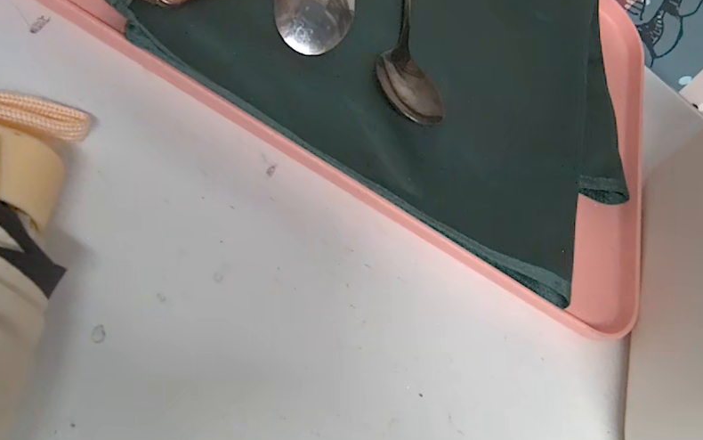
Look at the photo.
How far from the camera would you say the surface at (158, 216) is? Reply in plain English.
Around 23.2 centimetres.
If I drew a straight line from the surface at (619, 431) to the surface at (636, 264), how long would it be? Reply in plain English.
Best guess: 9.1 centimetres.
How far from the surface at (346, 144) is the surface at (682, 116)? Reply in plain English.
Roughly 31.8 centimetres in a straight line.
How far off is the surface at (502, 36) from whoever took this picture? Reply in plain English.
The depth is 36.3 centimetres.
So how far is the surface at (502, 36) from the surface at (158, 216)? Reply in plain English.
Looks like 23.4 centimetres.
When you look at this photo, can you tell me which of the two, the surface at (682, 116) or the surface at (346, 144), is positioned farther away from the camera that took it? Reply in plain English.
The surface at (682, 116), by depth.
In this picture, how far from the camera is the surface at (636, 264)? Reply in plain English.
I'd estimate 33.3 centimetres.
